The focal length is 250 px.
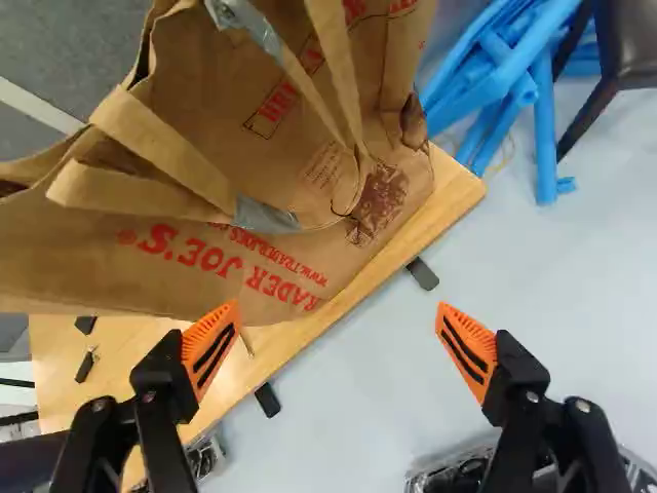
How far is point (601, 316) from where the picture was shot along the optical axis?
0.812 meters

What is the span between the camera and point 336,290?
0.353 metres

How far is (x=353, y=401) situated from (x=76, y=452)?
1.073 m

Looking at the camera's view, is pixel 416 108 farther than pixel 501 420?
Yes

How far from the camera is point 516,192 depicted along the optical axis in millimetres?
988

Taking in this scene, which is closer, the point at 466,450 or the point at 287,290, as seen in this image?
the point at 287,290

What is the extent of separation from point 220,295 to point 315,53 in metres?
0.223

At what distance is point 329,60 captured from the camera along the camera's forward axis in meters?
0.143

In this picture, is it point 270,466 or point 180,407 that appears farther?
point 270,466

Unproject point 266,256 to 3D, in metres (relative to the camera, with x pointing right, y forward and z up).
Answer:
(-0.080, 0.274, -0.001)

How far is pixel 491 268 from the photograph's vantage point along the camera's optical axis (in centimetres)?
95.6

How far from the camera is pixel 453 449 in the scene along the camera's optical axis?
0.855 m

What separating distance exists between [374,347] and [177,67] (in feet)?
3.459

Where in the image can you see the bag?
(338, 221)

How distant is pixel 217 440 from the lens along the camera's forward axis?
1124 mm

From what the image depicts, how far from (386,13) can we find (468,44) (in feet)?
3.647

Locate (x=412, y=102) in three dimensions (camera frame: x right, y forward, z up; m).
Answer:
(0.081, 0.266, 0.167)

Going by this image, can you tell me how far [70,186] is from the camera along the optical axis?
0.342 ft
